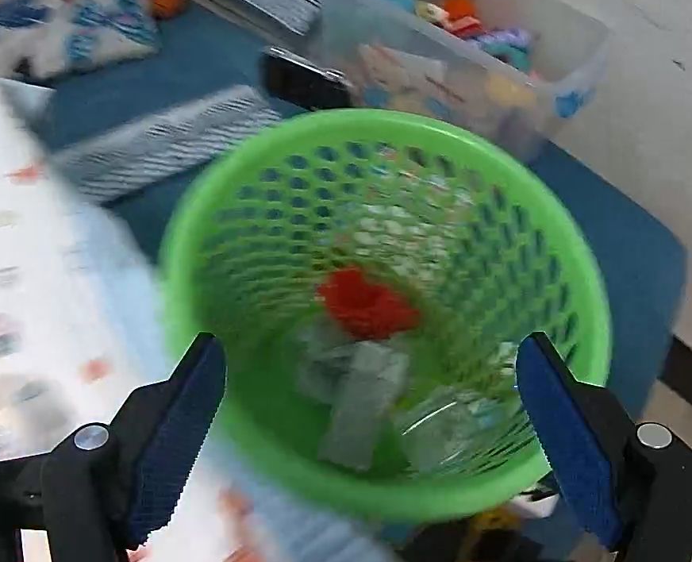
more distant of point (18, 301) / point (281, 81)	point (281, 81)
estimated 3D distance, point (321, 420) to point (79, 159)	588mm
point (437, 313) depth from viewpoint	461mm
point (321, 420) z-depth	416mm
